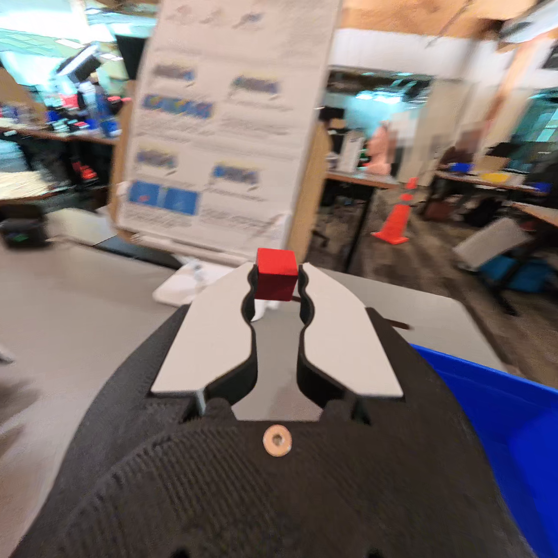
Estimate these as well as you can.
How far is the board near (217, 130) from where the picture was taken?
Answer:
0.351 m
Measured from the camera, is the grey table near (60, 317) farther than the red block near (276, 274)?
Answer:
yes
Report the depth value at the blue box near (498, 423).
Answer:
0.311 m
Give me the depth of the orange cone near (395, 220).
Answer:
2.689 m
